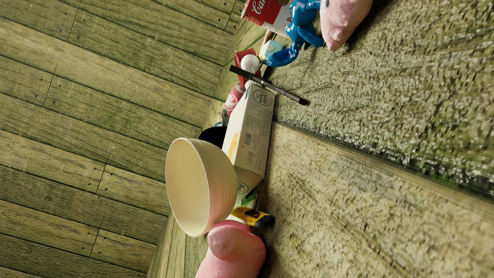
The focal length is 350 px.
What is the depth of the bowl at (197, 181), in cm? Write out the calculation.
Edge pixels: (196, 138), (196, 237)
True size ≈ 15.3 cm
Size in the image = 237 − 138 = 99 px
Distance = focal length × true size / size in the image = 350 × 15.3 / 99 = 54.1 cm
